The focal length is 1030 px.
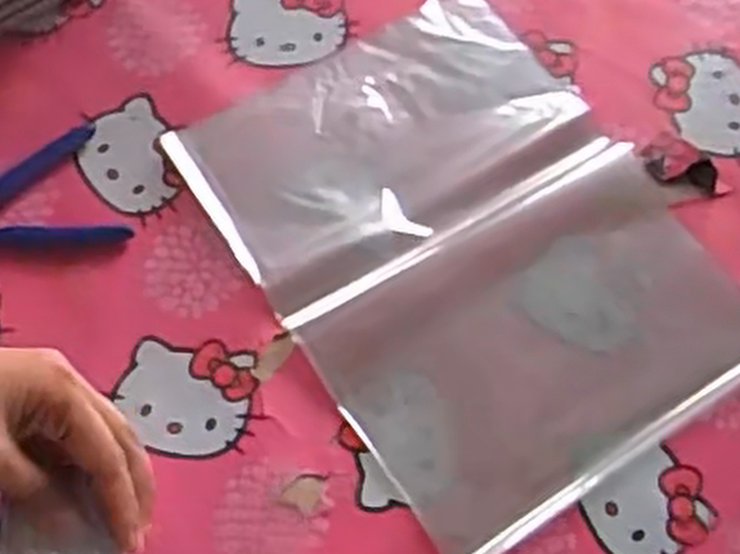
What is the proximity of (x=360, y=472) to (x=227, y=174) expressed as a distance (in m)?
0.21

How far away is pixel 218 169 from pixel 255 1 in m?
0.14

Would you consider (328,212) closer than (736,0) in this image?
Yes

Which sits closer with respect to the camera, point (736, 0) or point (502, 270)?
point (502, 270)

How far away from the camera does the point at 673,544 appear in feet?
1.96

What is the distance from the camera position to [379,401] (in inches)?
23.90

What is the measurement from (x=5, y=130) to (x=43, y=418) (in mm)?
304

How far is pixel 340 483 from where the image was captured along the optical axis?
1.931 feet

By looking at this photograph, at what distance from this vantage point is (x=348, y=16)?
0.72m

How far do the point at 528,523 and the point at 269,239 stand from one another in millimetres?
229

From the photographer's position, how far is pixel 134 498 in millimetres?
434

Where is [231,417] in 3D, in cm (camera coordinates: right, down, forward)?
(-8.1, 8.2, 59.7)

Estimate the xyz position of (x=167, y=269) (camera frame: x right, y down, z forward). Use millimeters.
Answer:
(-126, -5, 634)

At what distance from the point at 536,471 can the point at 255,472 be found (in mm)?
160

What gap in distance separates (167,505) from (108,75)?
0.967ft

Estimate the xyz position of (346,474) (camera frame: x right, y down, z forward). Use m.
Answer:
(-0.013, 0.114, 0.592)

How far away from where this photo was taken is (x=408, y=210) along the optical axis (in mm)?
662

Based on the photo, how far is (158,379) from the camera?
60.5 cm

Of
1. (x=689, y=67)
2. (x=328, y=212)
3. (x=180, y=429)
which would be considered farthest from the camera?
(x=689, y=67)

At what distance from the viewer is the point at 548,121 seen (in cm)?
70.1

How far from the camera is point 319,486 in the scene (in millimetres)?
586

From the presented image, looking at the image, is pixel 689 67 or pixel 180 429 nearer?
pixel 180 429

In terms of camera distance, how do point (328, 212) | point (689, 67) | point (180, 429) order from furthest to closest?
1. point (689, 67)
2. point (328, 212)
3. point (180, 429)
